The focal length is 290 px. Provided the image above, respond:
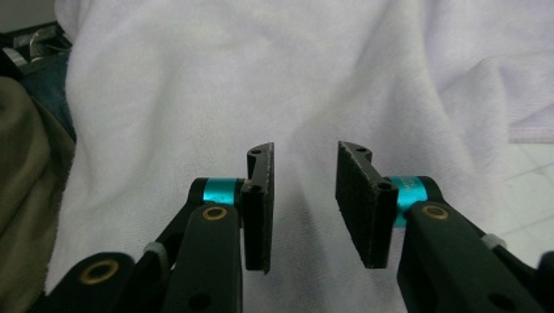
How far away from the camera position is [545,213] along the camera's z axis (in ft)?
0.37

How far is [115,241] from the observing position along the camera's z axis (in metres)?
0.12

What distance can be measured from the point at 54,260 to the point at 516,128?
22.0 centimetres

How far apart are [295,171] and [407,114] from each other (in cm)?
6.3

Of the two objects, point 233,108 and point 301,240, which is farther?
point 233,108

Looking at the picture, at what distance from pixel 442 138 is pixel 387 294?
0.08m

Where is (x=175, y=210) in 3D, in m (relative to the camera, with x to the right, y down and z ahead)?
(-0.045, 0.024, 0.126)

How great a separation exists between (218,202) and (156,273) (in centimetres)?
2.5

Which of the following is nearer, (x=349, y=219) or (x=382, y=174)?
(x=349, y=219)

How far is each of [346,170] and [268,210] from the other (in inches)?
1.25

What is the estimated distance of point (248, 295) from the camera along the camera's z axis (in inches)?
4.21

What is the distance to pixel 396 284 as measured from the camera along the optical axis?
0.09 metres

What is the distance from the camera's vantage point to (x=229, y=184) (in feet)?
0.28

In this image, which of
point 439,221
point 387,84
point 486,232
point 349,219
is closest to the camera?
point 439,221

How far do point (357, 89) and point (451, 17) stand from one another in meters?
0.08

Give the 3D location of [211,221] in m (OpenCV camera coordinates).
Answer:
(-0.015, 0.015, 0.067)

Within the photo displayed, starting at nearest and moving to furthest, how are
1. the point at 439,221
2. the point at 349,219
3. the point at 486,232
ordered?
1. the point at 439,221
2. the point at 349,219
3. the point at 486,232

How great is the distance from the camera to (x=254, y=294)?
4.22 inches

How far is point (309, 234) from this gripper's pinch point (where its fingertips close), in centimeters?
2.6

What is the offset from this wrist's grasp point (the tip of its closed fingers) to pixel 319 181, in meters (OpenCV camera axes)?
(0.010, 0.005, 0.014)

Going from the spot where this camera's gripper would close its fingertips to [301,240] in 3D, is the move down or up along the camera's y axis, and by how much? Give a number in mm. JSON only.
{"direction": "down", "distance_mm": 28}

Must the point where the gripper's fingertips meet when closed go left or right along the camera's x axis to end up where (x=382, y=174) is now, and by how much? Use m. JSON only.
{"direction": "right", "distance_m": 0.035}

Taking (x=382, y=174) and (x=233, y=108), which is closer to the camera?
(x=382, y=174)

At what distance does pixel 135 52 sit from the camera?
180 mm

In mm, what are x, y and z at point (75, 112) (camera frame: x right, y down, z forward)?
(-117, -25, 163)

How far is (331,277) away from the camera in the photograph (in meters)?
0.11

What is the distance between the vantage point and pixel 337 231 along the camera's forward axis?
11.5 cm
